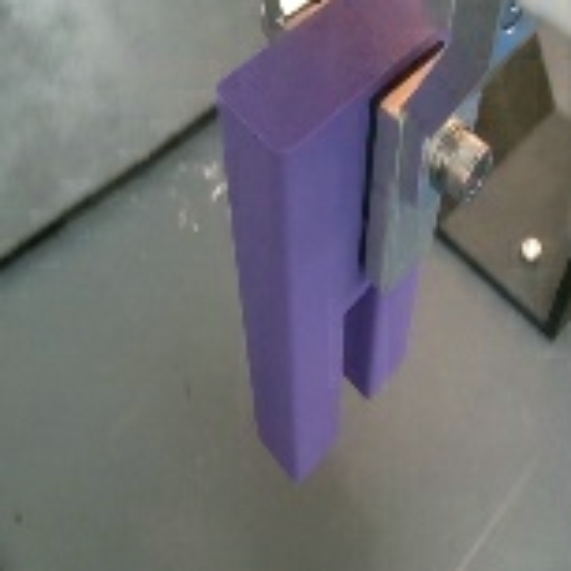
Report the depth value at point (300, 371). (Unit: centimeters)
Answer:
15.9
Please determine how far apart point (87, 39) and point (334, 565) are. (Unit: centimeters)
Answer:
25.9
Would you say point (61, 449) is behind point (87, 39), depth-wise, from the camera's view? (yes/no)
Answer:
No
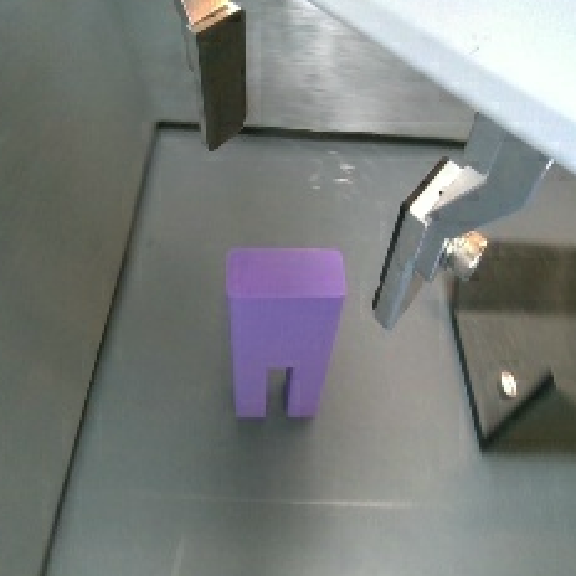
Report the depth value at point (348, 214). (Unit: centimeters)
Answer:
33.3
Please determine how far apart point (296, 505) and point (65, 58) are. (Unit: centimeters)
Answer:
29.2
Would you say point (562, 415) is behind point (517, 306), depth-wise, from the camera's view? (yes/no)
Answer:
No
